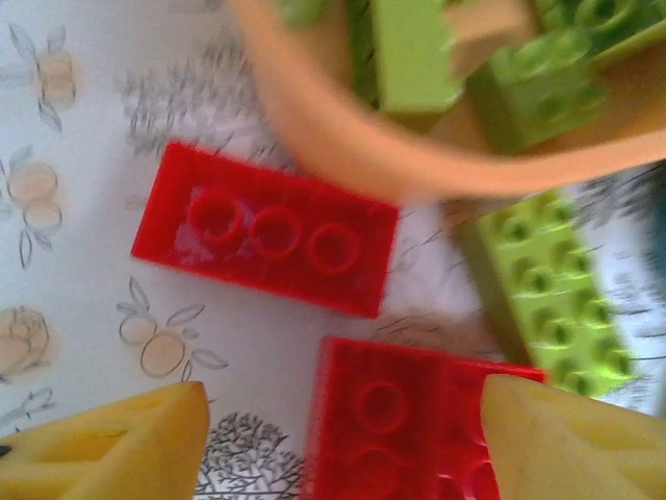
<question>To centre the lime lego @ 546,292, which direction would be counterproductive to pan, left or right?</question>
<answer>left</answer>
<question>Suppose a check flags an error unless the lime lego @ 546,292 sits right of the gripper from the camera's view. Would the check pass?</question>
<answer>yes</answer>
